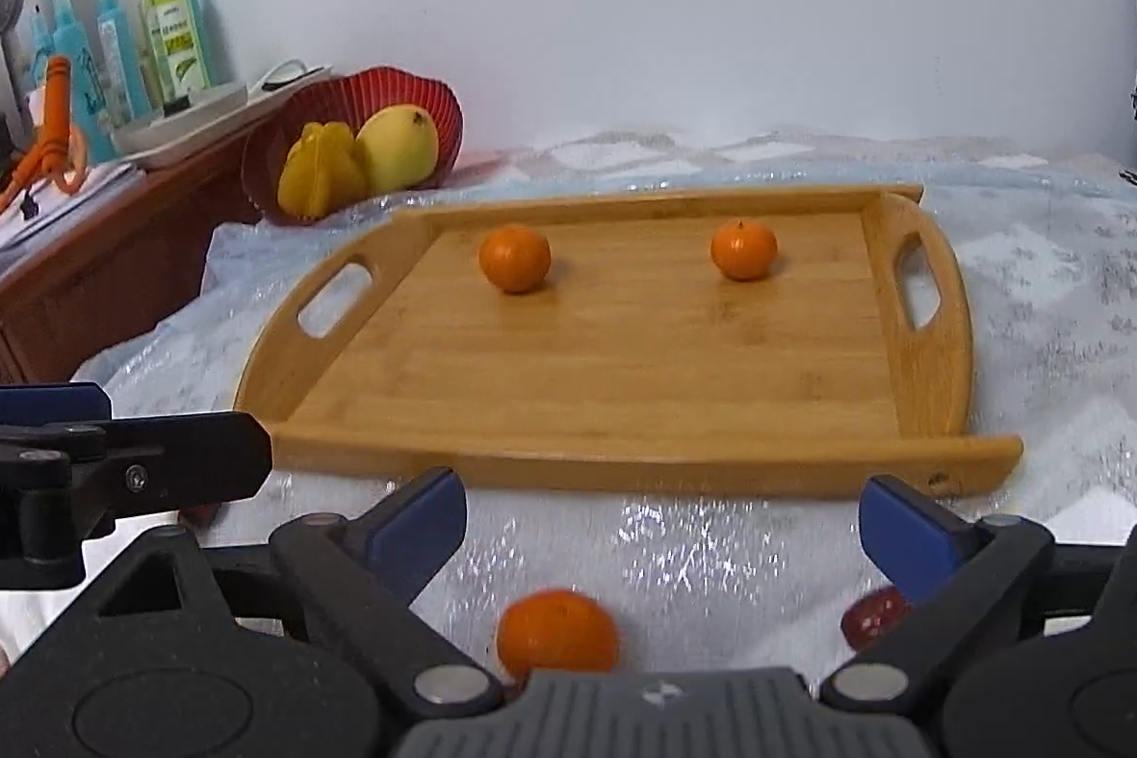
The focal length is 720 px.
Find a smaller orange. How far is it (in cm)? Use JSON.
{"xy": [515, 253], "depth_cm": 40.3}
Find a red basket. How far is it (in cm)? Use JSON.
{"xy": [354, 97], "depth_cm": 67.6}
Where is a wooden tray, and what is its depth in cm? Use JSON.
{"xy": [643, 371], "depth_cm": 34.0}
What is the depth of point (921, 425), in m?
0.27
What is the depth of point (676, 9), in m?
0.71
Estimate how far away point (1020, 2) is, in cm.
62.9
